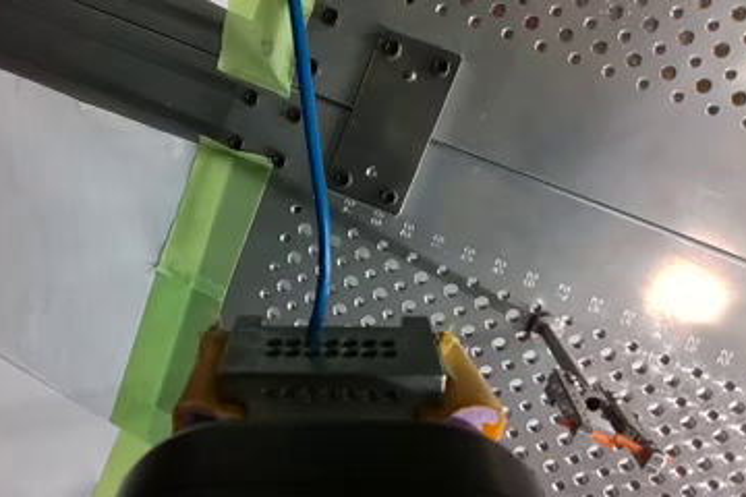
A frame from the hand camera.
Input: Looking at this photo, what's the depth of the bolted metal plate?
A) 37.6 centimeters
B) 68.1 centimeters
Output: A
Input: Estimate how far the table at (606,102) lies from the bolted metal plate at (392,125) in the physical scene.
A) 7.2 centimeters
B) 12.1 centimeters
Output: B
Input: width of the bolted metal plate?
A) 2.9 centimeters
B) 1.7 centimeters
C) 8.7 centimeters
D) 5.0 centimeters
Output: D
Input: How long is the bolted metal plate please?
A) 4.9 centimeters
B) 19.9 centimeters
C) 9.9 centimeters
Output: C
